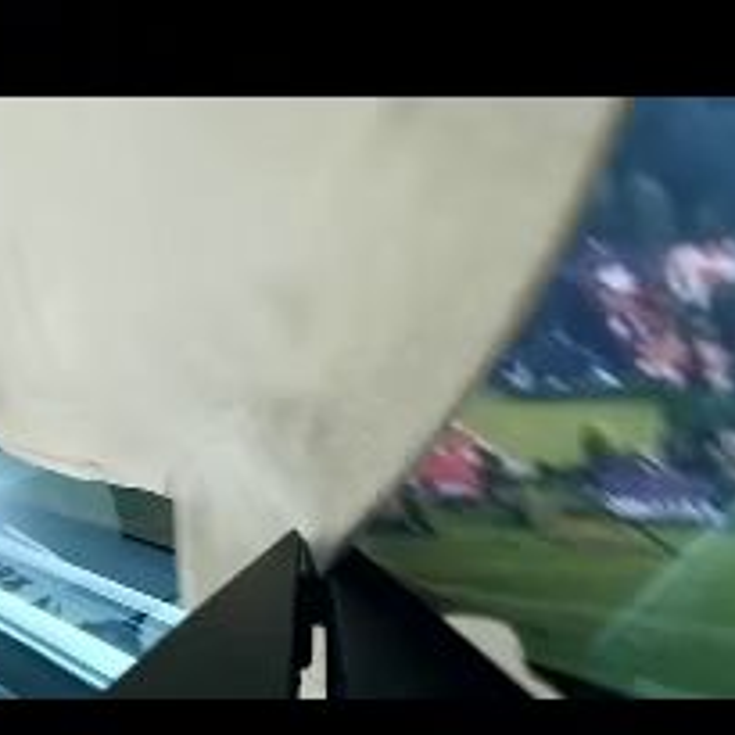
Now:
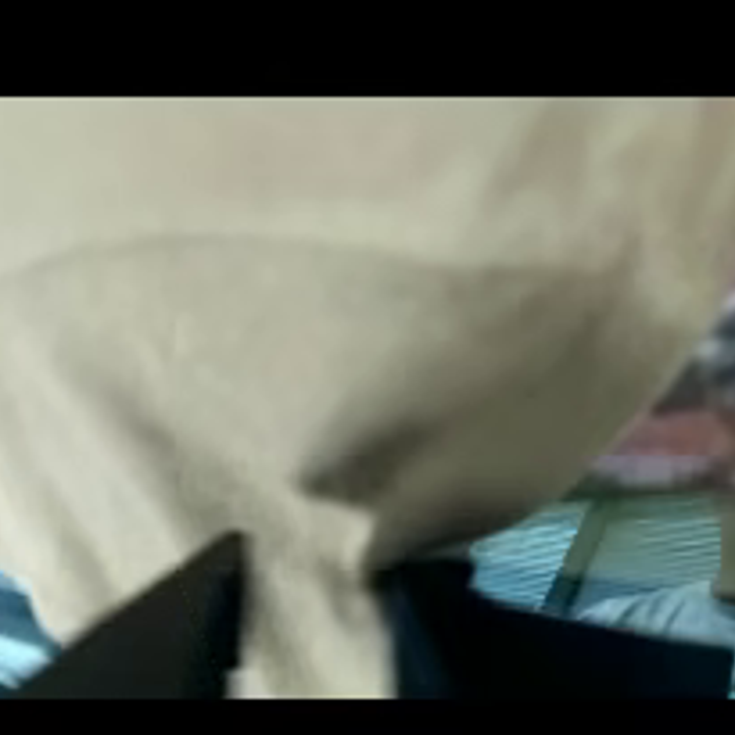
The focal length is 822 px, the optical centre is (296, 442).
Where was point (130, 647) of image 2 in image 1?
on the gripper
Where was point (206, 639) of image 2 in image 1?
on the gripper
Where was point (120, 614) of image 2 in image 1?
on the gripper
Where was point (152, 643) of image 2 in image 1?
on the gripper
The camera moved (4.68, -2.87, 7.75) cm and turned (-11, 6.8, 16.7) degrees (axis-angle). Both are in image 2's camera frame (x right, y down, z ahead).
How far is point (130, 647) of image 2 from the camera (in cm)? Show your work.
In image 1: it moves with the camera, so can't triangulate
Depth ≈ 13.3 cm
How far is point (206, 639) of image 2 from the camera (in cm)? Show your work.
In image 1: it moves with the camera, so can't triangulate
Depth ≈ 15.2 cm
